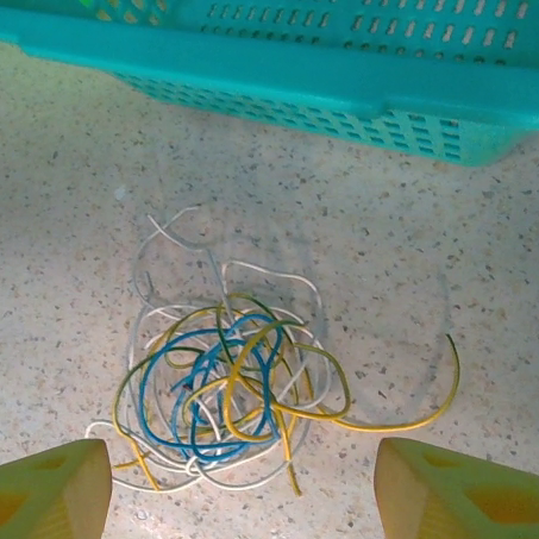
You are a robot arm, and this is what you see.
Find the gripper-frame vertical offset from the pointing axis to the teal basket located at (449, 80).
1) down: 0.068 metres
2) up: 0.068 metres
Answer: 2)
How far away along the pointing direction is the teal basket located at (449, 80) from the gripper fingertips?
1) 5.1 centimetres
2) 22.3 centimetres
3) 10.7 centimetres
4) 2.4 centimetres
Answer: 1)
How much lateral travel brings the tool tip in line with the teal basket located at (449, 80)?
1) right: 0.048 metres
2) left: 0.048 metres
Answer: 1)
